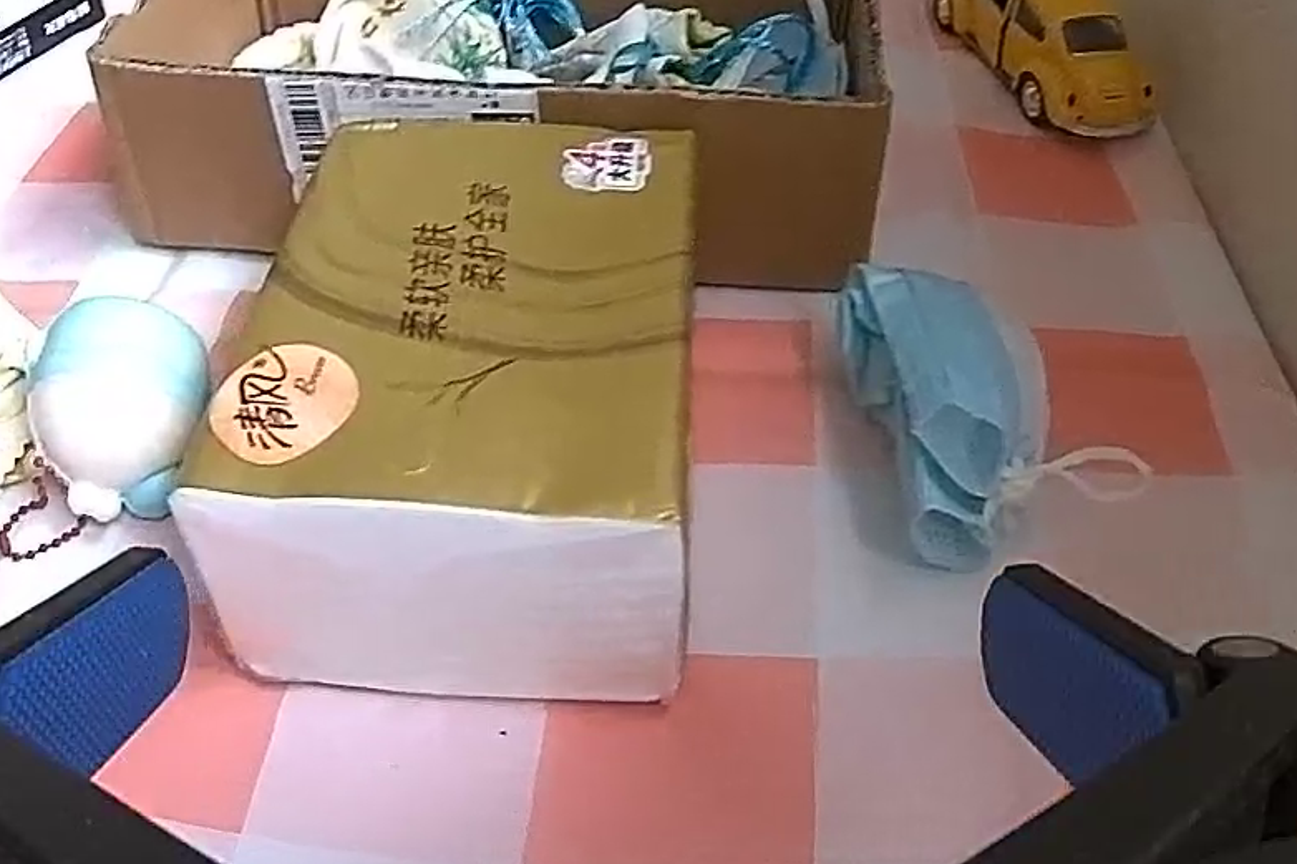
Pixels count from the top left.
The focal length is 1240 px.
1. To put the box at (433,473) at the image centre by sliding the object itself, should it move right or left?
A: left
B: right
B
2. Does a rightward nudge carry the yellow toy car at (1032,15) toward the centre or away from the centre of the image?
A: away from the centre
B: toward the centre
A
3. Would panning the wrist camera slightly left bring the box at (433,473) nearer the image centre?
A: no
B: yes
B
